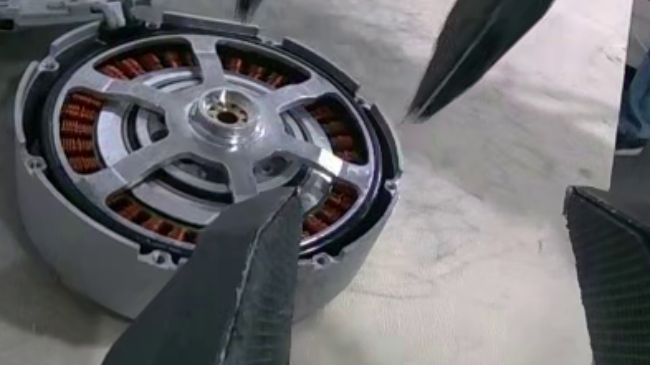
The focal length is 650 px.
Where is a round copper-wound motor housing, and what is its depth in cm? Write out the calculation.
Pixel: (162, 124)
Edges: (16, 163), (398, 167)
Apparent span = sqrt((398 - 16)**2 + (167 - 163)**2) = 382 px
Real span ~ 9.3 cm
Distance = focal length * real span / apparent span = 650 * 9.3 / 382 = 15.8 cm
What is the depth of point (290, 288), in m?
0.104
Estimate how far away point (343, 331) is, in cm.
17.0
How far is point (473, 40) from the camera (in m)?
0.174
